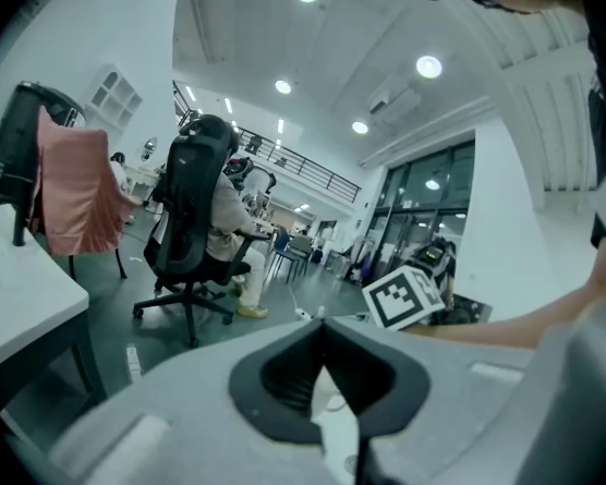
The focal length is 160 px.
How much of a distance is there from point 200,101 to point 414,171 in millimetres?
9385

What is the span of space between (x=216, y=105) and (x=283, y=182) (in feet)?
17.09

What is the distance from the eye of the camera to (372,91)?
140.08 inches

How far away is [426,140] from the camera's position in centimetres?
341.4

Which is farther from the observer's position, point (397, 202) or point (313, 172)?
point (313, 172)

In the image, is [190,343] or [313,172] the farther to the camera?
[313,172]

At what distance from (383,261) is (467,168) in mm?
3238

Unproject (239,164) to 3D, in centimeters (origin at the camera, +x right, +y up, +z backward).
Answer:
(-74.6, 89.4, -174.2)

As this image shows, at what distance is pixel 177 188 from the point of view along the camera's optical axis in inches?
26.64

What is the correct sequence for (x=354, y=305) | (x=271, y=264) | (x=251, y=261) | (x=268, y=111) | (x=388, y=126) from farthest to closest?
(x=268, y=111) > (x=388, y=126) > (x=271, y=264) > (x=354, y=305) > (x=251, y=261)

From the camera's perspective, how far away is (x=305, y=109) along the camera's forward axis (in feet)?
16.77

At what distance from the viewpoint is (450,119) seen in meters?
2.42

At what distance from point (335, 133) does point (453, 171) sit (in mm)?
4507

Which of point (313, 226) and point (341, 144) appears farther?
point (313, 226)

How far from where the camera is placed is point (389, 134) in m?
4.65

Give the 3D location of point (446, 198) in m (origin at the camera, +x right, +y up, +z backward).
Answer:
(3.343, 1.018, -2.972)

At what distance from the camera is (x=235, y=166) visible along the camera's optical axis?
1.73 metres

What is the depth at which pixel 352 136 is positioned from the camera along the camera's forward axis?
17.939 feet

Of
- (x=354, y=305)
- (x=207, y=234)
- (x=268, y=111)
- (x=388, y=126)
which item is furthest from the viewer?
(x=268, y=111)

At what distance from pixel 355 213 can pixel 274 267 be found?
4209 mm

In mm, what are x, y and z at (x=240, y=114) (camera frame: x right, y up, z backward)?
(-2933, 5662, -6094)

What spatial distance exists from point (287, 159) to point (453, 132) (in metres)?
5.43

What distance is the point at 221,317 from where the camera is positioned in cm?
116.8
